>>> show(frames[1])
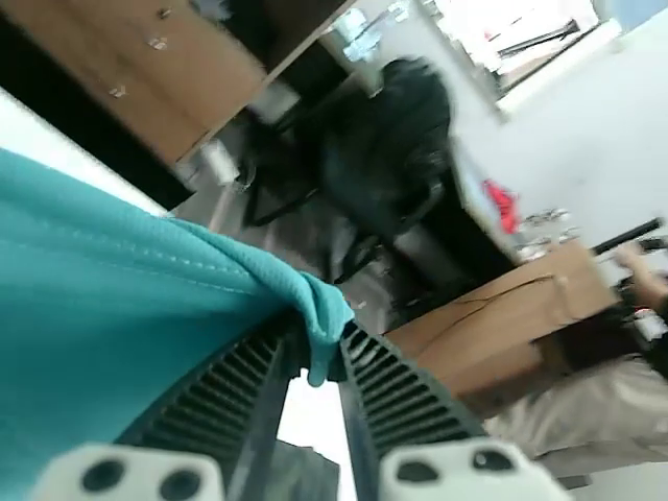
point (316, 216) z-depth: 2.21 m
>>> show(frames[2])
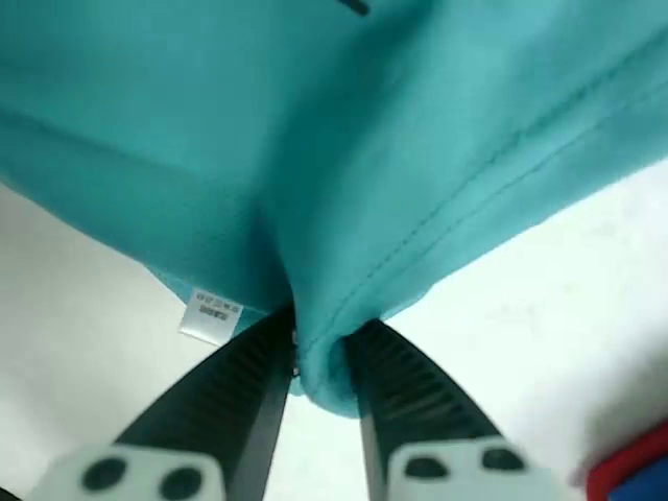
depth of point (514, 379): 0.16 m
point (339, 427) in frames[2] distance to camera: 0.19 m
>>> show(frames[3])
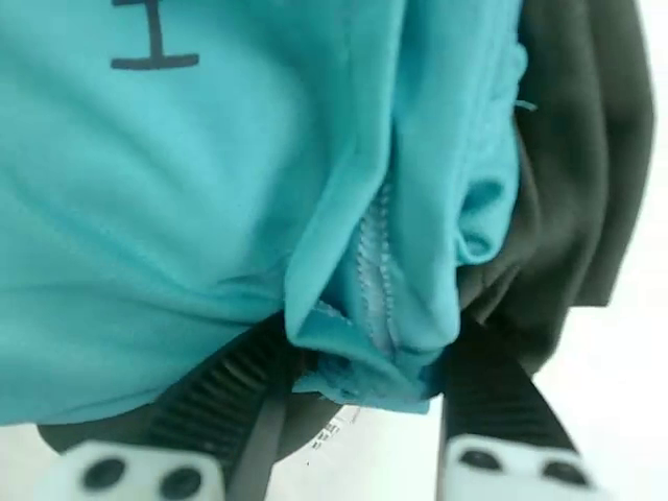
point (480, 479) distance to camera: 0.07 m
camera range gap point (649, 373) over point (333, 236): 0.08 m
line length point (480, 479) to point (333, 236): 0.05 m
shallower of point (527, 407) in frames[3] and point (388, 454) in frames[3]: point (527, 407) in frames[3]
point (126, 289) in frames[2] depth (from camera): 0.16 m
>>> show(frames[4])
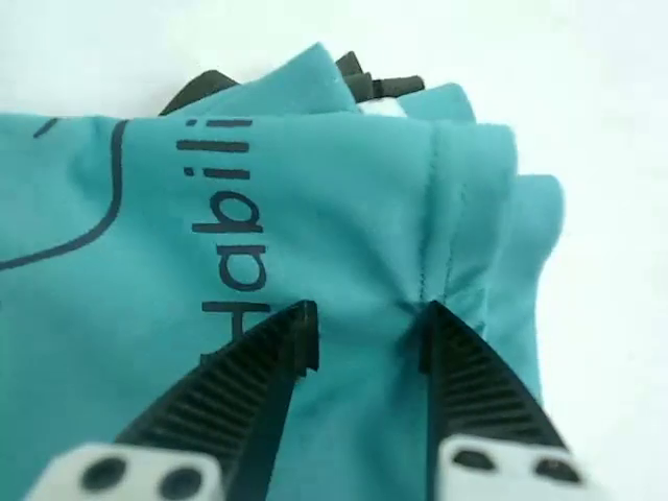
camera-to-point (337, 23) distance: 0.20 m
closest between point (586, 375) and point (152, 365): point (152, 365)
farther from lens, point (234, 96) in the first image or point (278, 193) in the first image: point (278, 193) in the first image
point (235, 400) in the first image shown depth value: 0.09 m
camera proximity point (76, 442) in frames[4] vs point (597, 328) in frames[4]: point (76, 442) in frames[4]
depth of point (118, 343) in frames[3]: 0.12 m
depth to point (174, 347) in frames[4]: 0.14 m
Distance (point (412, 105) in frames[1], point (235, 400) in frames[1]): 1.90 m
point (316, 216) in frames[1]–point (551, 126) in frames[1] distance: 1.51 m
